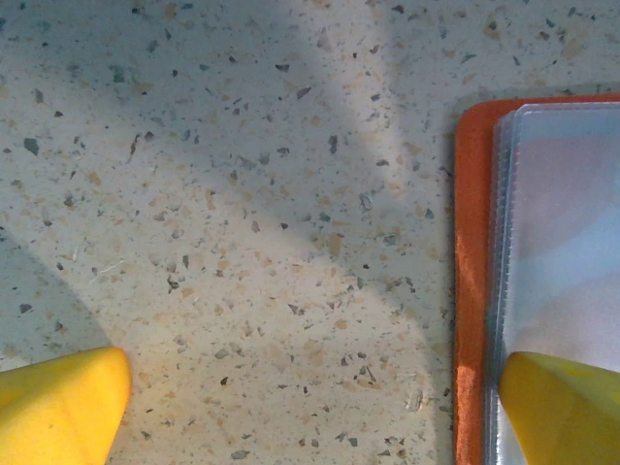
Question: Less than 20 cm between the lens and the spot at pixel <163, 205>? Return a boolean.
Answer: True

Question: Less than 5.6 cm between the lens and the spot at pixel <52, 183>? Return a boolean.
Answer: False

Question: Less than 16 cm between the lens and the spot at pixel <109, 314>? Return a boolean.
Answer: True

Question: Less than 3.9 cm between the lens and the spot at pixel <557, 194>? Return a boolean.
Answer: False

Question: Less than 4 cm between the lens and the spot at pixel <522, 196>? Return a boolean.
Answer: False

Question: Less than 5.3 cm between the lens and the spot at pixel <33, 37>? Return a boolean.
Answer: False

